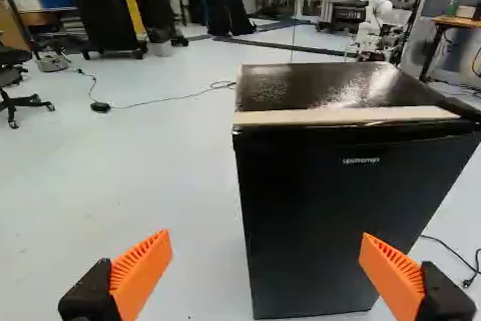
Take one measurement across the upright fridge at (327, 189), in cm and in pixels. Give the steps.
Physical span ≈ 46.0 cm
Edge pixels: (239, 192), (451, 186)
Span in the image = √((451 - 239)² + (192 - 186)²) = 212 px
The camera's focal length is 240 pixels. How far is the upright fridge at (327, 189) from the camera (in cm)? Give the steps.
Depth = focal length · physical span / span in the image = 240 · 46.0 / 212 = 52.1 cm
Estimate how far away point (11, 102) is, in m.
2.213
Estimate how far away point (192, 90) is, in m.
2.867
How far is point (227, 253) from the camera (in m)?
1.129
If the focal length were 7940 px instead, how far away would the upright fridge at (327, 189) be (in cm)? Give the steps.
Depth = focal length · physical span / span in the image = 7940 · 46.0 / 212 = 1722.8 cm
